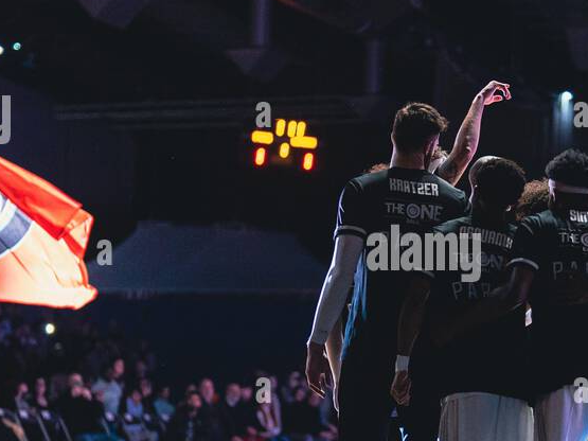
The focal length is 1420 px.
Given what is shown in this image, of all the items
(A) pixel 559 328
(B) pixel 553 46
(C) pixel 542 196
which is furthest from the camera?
(B) pixel 553 46

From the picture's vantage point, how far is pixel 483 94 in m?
6.07

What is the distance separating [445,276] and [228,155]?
19.9m

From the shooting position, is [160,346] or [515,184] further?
[160,346]

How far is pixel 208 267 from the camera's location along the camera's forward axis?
24.0 m

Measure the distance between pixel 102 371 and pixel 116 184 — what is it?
659cm

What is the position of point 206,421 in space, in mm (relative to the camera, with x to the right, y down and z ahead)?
(-1169, 2672, 18906)

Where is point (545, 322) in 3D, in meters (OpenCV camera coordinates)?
(0.95, 0.39, 5.29)

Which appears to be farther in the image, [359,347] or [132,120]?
[132,120]

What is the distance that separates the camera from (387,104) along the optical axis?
19763 mm

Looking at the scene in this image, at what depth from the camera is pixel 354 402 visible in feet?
18.4

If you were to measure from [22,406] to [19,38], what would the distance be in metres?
6.46

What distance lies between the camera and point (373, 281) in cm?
567

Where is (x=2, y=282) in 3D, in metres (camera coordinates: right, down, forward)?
(-2.61, 0.57, 13.03)

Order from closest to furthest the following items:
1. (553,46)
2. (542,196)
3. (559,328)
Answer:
(559,328), (542,196), (553,46)

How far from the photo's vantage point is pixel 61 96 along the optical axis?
23949 millimetres

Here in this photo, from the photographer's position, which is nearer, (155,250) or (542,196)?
(542,196)

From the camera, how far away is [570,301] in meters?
5.23

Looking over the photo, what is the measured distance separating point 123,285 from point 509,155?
6.96 meters

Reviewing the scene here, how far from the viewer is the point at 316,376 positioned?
5.58m

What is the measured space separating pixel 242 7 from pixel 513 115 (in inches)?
172

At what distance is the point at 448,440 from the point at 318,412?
51.4 ft

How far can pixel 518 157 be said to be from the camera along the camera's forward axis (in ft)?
68.9
